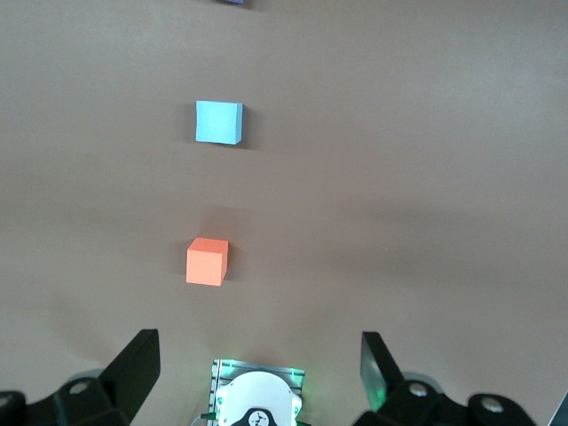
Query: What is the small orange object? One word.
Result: Block
Query: When you look at this picture and think about how far things are from the camera, which would you say is nearer, the blue block seen at x=218, y=122 or the surface at x=121, y=165?
Result: blue block seen at x=218, y=122
Query: How far does the camera sit from the orange block seen at x=207, y=261 in centimeters?
Result: 58.4
Query: Where along the depth axis is the surface at x=25, y=182, counting from the camera in centimeters?
Result: 60.4
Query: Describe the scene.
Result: An orange block and a light blue block sit on a plain grayish-brown surface, with a sliver of another blue object cut off at the top edge. Black gripper parts reach in from the lower left and right, and a white and metallic device with greenish highlights is at the bottom center.
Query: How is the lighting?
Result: The lighting is soft and fairly dim, with faint shadows on the surface.
